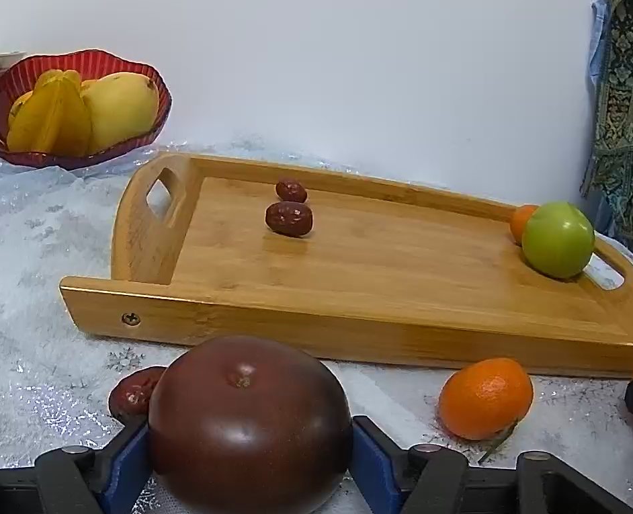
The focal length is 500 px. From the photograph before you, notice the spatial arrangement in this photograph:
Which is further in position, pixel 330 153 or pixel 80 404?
pixel 330 153

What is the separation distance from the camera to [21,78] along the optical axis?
49.4cm

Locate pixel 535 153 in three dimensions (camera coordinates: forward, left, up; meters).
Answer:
(0.806, -0.385, 0.185)

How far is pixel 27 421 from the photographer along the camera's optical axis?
0.158 m

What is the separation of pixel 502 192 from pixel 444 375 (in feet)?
2.194

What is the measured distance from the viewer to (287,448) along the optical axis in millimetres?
120

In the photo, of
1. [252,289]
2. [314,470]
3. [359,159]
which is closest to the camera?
[314,470]

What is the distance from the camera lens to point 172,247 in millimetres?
275

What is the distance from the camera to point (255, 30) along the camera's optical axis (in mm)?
678

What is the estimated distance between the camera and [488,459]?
191 millimetres

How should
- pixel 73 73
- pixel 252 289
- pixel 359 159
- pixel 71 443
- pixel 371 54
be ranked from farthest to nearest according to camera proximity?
1. pixel 359 159
2. pixel 371 54
3. pixel 73 73
4. pixel 252 289
5. pixel 71 443

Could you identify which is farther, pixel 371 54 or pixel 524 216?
pixel 371 54

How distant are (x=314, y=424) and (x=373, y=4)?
70.4 cm

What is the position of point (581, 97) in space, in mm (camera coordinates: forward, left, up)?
(774, -477, 289)

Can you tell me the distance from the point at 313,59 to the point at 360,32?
0.273ft

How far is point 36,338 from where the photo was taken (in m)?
0.200

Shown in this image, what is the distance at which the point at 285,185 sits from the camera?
1.283 ft

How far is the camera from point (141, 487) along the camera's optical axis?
11.4 centimetres

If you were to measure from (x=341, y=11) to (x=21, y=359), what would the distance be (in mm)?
664

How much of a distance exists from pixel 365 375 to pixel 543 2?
0.771 m

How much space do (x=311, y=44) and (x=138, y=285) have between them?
23.49 inches

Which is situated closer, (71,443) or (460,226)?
(71,443)

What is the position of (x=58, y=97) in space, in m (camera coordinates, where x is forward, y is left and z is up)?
(0.383, 0.220, 0.146)
